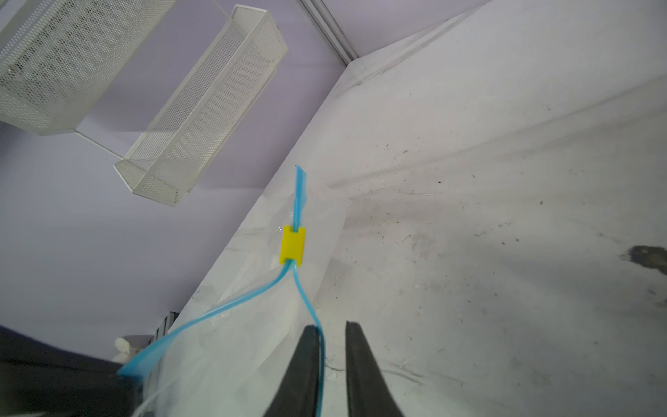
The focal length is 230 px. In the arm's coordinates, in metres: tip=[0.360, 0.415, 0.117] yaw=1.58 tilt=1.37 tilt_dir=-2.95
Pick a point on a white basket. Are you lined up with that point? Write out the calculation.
White basket: at (161, 168)
Where the gripper would land if it went straight down: (431, 381)
Gap right in the image ≈ -0.246 m
Gap up in the image ≈ 0.248 m
Image right, in the arm's axes = (cos(yaw), sin(yaw)) = (cos(1.58), sin(1.58)) = (-0.009, 1.000)
Image up, in the arm's axes = (-sin(yaw), cos(yaw)) = (-1.000, -0.009)
Move = gap right · image right + gap up · image up = -0.246 · (-0.009, 1.000) + 0.248 · (-1.000, -0.009) = (-0.246, -0.248) m
Goal = tip + move = (0.360, 0.415) + (-0.246, -0.248) = (0.114, 0.167) m
Length of the move = √((-0.246)² + (-0.248)²) = 0.349 m
Lined up (within 0.02 m)? 0.349 ≥ 0.02, so no
